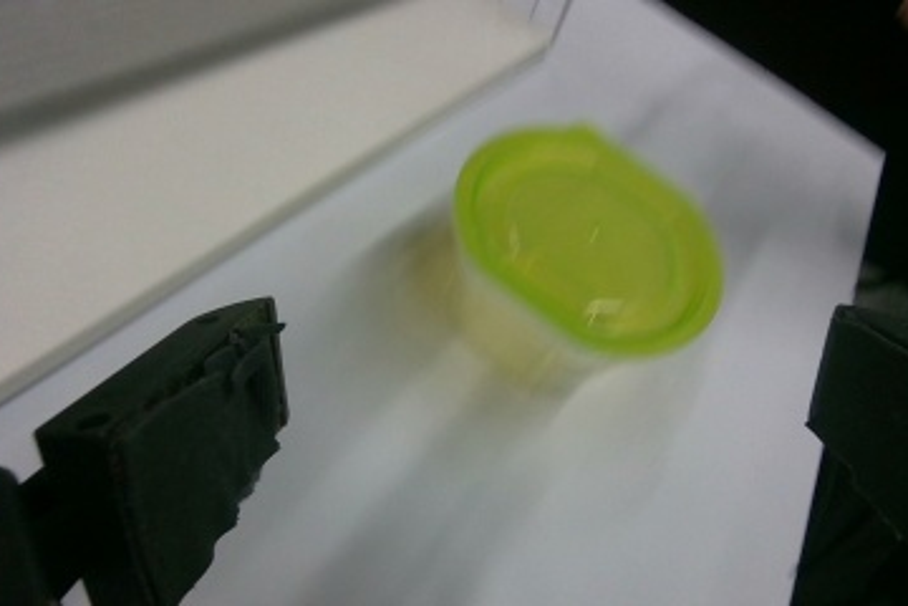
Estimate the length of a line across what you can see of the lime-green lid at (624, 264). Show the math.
Physical size ≈ 10.1 cm
Edges: (472, 155), (708, 324)
Size in the image = √((708 - 472)² + (324 - 155)²) = 290 px
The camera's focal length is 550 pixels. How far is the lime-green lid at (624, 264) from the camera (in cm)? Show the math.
Distance = focal length · physical size / size in the image = 550 · 10.1 / 290 = 19.2 cm
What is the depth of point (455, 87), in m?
0.303
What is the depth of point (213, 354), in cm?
7.1
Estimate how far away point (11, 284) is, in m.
0.170
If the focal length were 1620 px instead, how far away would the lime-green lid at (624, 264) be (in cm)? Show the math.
Distance = focal length · physical size / size in the image = 1620 · 10.1 / 290 = 56.4 cm
